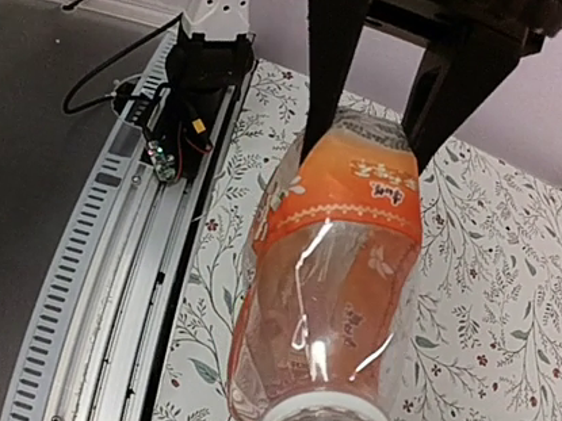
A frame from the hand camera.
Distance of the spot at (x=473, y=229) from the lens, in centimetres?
65.0
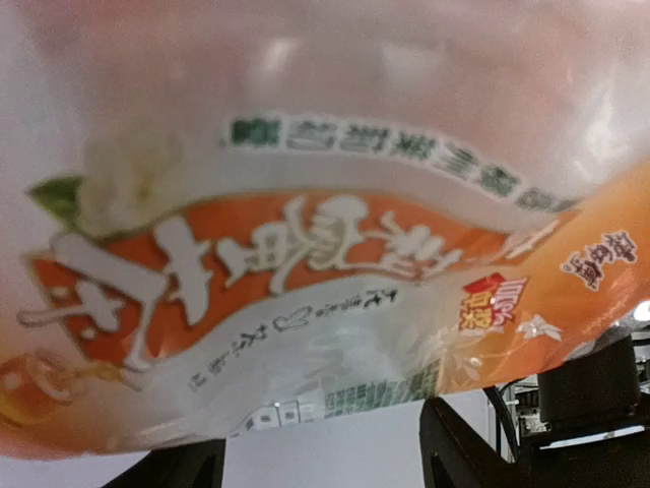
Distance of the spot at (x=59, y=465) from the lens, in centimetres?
15.7
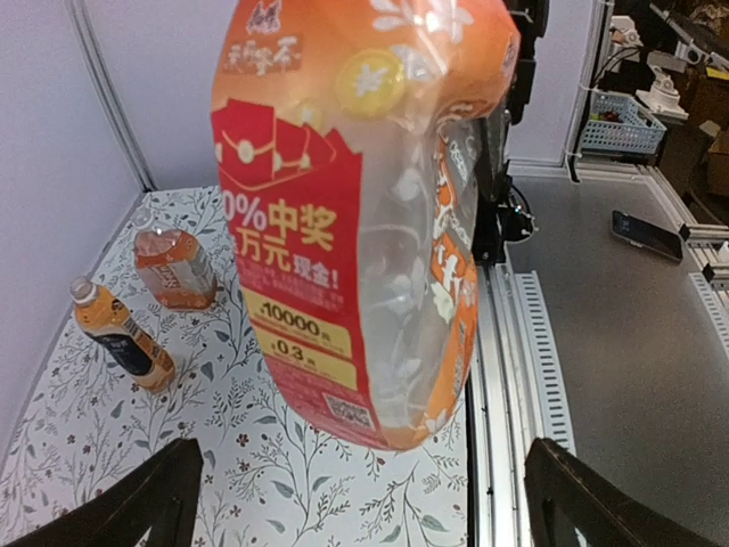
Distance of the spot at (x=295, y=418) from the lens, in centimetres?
46.1
